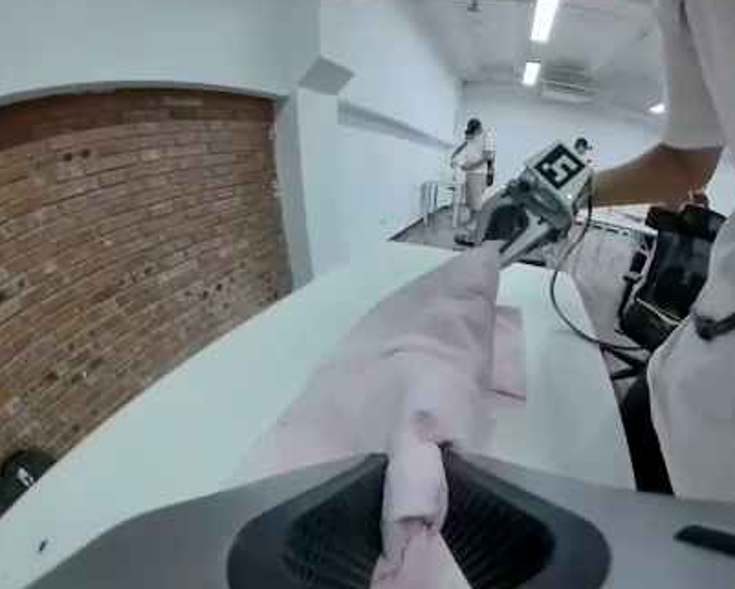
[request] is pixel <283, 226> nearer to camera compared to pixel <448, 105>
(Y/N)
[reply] Y
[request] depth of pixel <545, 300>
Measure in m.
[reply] 0.52 m, roughly.
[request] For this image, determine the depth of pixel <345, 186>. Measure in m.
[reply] Roughly 2.46 m from the viewpoint.
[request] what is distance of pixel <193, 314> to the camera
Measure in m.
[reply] 1.35 m or so.
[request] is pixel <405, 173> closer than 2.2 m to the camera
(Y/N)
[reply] N
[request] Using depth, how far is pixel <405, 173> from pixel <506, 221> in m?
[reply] The distance is about 3.69 m.
